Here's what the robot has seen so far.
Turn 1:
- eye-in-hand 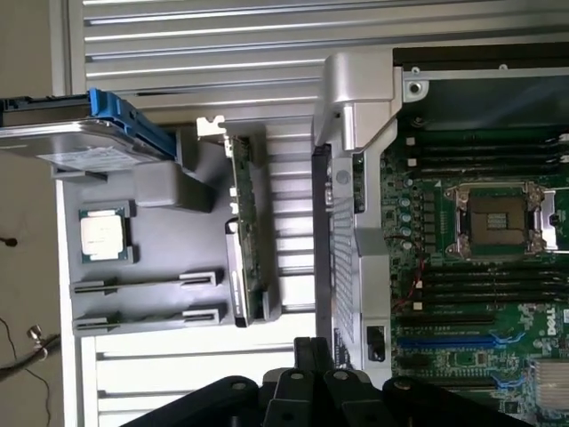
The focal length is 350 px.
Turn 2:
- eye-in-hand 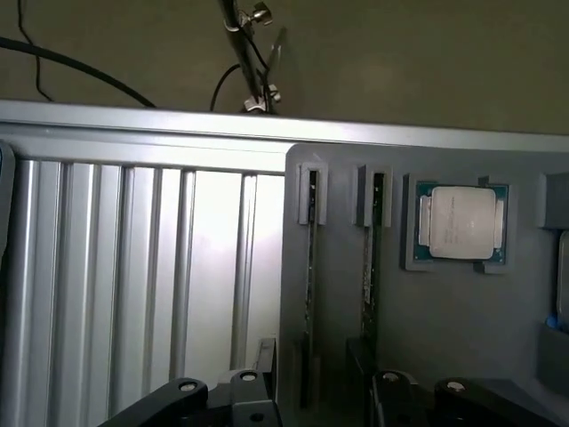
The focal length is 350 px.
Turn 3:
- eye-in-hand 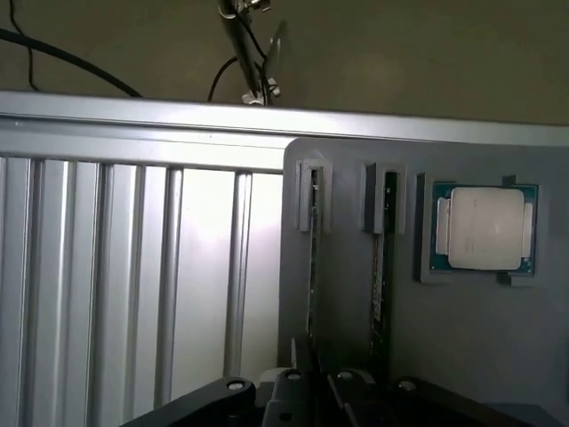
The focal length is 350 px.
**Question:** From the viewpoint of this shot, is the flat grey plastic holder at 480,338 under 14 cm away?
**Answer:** no

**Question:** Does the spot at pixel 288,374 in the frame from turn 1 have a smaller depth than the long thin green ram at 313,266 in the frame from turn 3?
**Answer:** yes

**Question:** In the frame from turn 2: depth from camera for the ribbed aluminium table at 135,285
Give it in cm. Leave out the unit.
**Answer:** 22.8

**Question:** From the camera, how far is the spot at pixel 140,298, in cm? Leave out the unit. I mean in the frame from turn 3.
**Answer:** 20.3

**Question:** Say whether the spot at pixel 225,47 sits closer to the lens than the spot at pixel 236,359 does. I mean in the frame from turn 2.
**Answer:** no

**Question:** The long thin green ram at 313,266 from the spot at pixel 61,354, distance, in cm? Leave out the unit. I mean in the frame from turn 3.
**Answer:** 15.8

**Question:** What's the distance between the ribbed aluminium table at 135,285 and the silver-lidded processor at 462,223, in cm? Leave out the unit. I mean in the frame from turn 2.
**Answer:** 20.7

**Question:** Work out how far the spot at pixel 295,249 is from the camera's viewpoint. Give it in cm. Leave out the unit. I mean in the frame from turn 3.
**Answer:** 19.3

